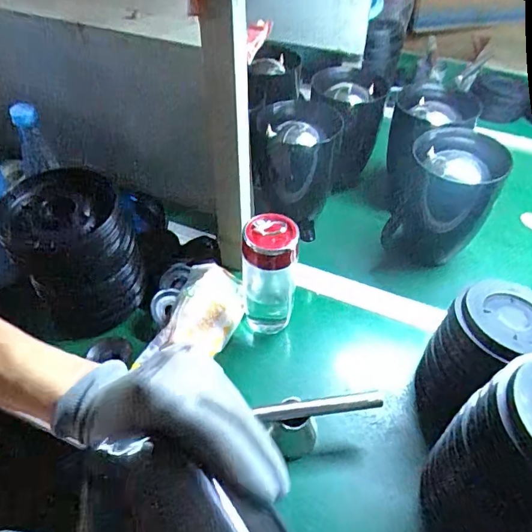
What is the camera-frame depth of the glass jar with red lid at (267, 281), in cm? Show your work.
Edges: (270, 213), (270, 334)
Physical size across the line of sight: about 16.1 cm
Size in pixels = 334 - 213 = 121 px
Focal length: about 470 px
Distance = focal length * physical size / size in pixels = 470 * 16.1 / 121 = 62.5 cm
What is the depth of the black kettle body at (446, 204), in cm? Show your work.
Edges: (474, 131), (412, 263)
Physical size across the line of sight: about 23.0 cm
Size in pixels = sqrt((474 - 412)^2 + (263 - 131)^2) = 146 px
Distance = focal length * physical size / size in pixels = 470 * 23.0 / 146 = 74.0 cm
